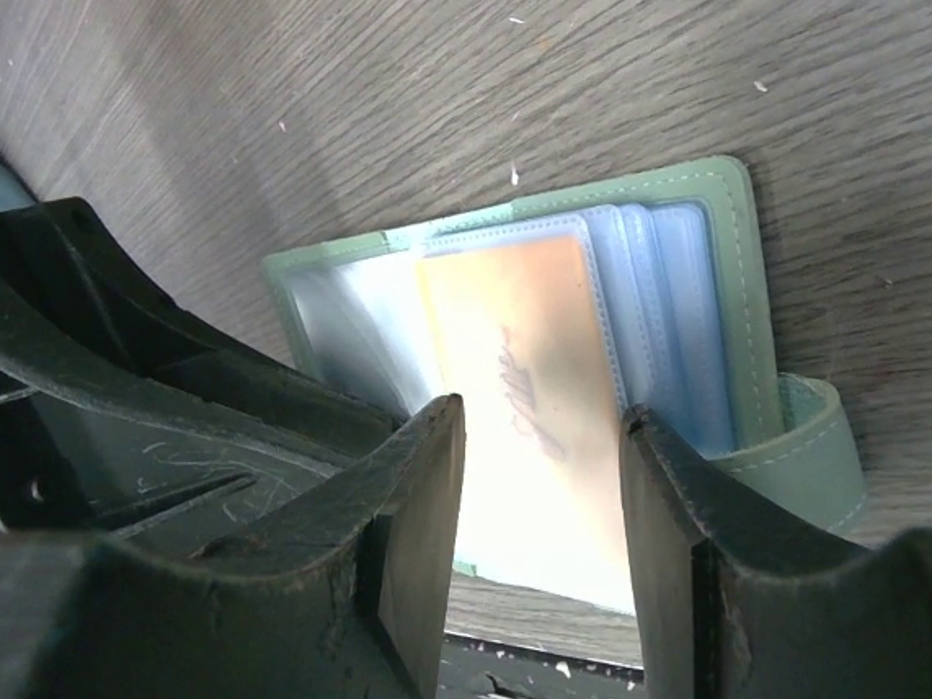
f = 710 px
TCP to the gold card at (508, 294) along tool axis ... 31 mm.
